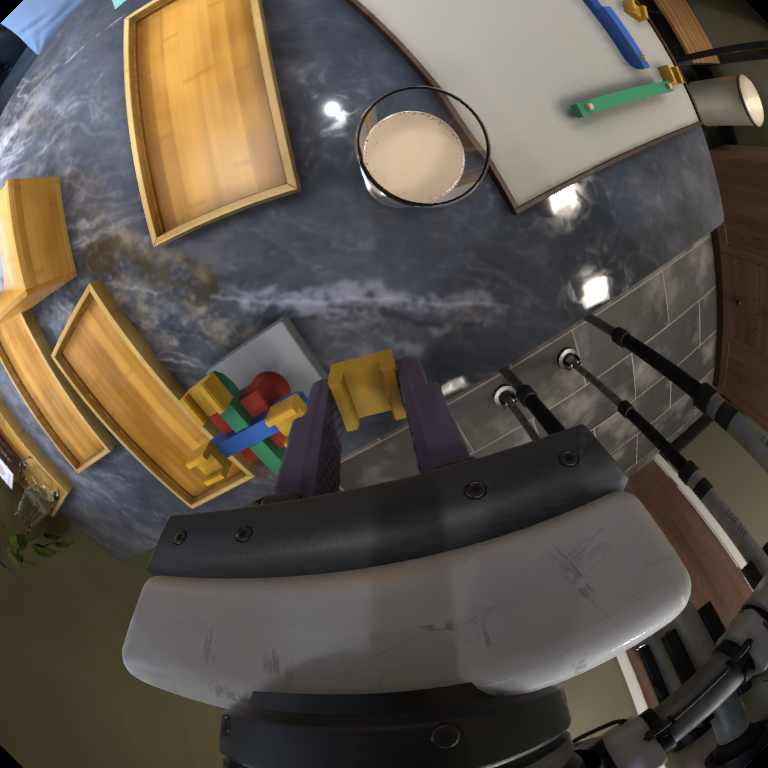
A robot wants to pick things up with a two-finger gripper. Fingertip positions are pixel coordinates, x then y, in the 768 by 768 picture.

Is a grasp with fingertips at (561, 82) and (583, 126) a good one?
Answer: No

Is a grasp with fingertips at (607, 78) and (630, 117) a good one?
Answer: Yes

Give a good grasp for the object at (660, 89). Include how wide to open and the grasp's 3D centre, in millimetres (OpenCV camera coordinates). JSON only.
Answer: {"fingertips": [[614, 83], [628, 111]], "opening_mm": 37, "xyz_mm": [278, -335, 183]}

